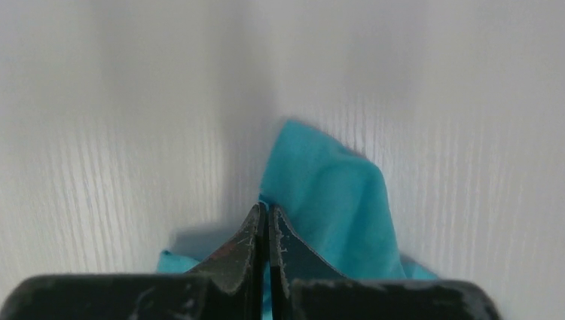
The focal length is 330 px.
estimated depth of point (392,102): 0.143 meters
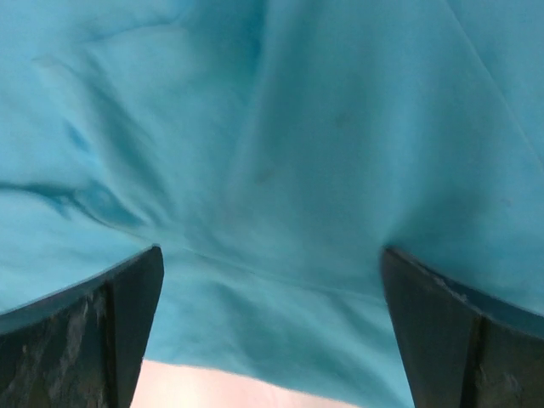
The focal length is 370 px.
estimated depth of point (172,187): 0.169 meters
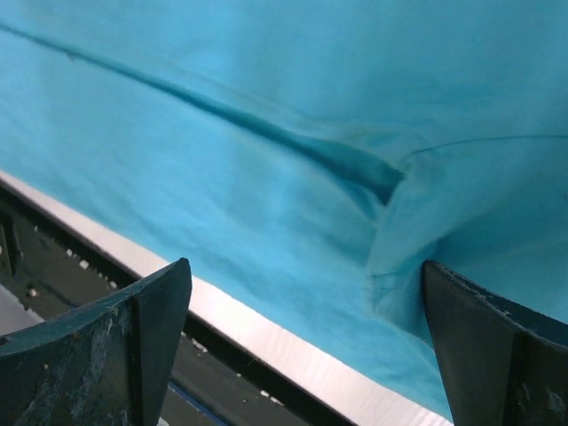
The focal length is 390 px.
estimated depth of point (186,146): 0.213 meters
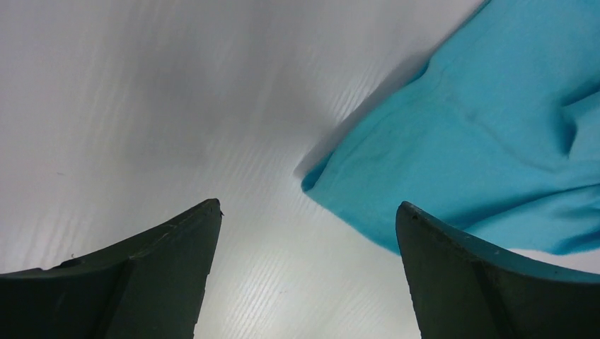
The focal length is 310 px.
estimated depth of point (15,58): 0.135 meters
